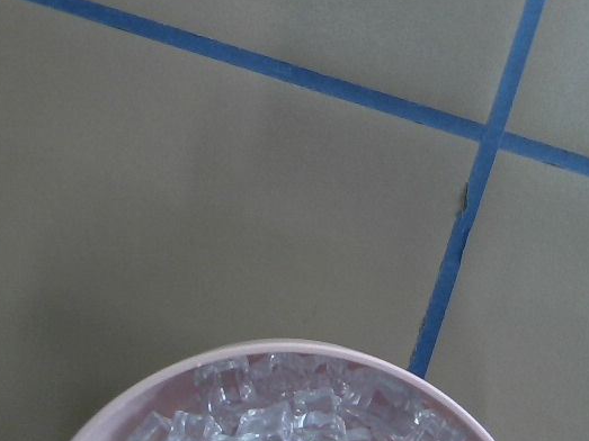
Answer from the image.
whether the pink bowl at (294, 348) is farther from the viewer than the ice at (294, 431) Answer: nope
